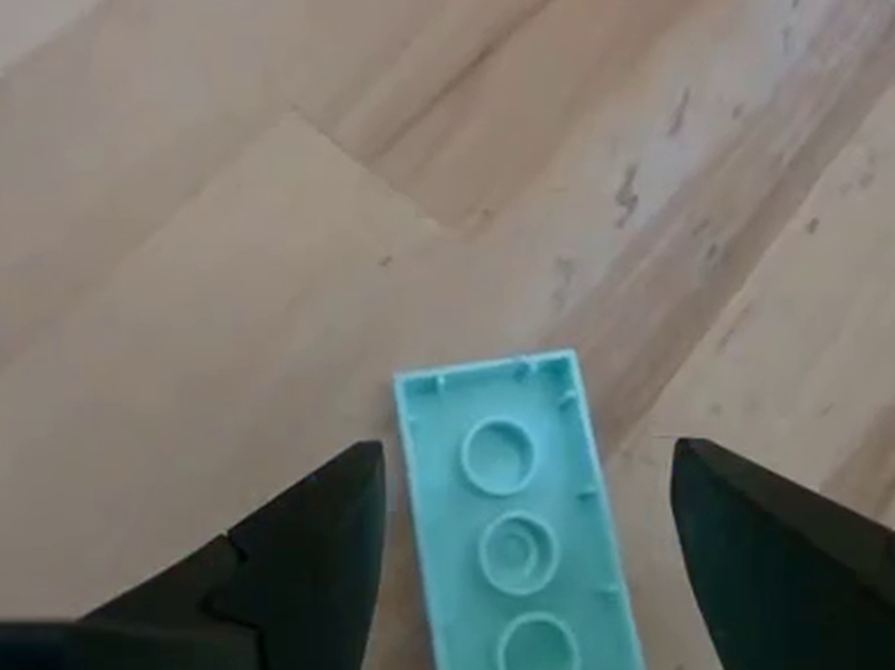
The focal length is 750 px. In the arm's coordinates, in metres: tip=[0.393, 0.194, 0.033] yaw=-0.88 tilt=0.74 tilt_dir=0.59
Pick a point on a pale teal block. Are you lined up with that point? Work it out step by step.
Pale teal block: at (517, 572)
Going straight down, the gripper lands at: (511, 486)
Error right in the picture ≈ 0.001 m
Error up in the picture ≈ -0.013 m
Picture right, in the arm's axes = (cos(yaw), sin(yaw)) = (cos(-0.88), sin(-0.88)) = (0.637, -0.771)
Picture up, in the arm's axes = (-sin(yaw), cos(yaw)) = (0.771, 0.637)
Move = error right · picture right + error up · picture up = 0.001 · (0.637, -0.771) + (-0.013) · (0.771, 0.637) = (-0.009, -0.009) m
Target = tip + move = (0.393, 0.194) + (-0.009, -0.009) = (0.384, 0.185) m
Distance to move = √((-0.009)² + (-0.009)²) = 0.013 m
Lined up (within 0.02 m)? 0.013 < 0.02, so yes
